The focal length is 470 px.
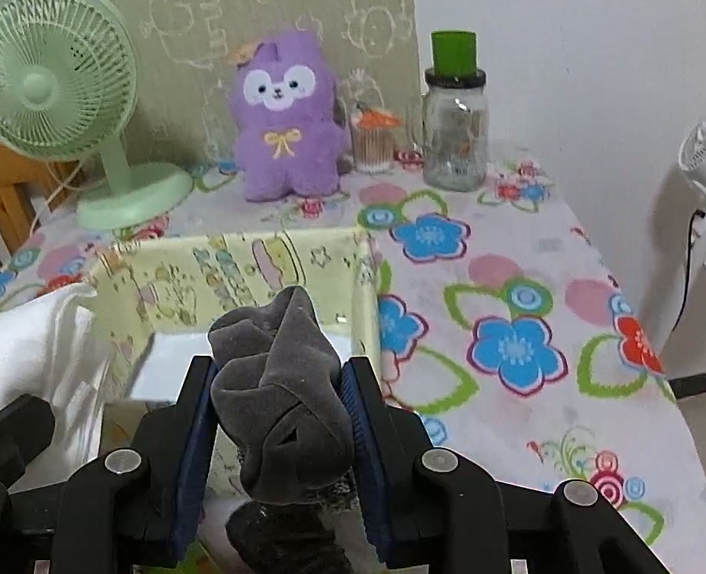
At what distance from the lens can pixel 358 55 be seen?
0.59 metres

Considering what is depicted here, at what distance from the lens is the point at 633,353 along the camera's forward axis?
0.34m

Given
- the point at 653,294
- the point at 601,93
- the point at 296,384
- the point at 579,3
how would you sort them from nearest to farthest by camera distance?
the point at 296,384, the point at 579,3, the point at 601,93, the point at 653,294

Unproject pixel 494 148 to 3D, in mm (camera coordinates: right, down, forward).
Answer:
(213, -197, 656)

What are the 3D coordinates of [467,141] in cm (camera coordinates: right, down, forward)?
(13.5, -16.4, 51.5)

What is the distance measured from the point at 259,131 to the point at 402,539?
0.54 metres

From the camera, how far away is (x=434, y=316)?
391 mm

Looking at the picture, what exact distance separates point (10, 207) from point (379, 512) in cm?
90.3

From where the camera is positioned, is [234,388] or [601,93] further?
[601,93]

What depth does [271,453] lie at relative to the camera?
0.315ft

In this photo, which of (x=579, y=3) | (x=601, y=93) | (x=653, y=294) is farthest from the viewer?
(x=653, y=294)

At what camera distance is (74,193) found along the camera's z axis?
649 millimetres

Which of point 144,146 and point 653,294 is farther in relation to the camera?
point 653,294

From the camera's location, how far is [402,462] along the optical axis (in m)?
0.08

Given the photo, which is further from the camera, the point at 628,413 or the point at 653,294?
the point at 653,294

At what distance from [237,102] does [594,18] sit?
0.53 meters

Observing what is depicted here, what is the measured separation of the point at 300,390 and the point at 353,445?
1.7 cm

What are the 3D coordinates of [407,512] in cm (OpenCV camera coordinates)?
(1.0, 3.7, 7.1)

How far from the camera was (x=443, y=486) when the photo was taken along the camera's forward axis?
0.238 feet

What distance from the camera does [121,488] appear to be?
0.215 ft

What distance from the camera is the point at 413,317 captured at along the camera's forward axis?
392 millimetres

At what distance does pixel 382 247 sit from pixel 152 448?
40.7cm

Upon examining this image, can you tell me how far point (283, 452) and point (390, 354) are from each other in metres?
0.27
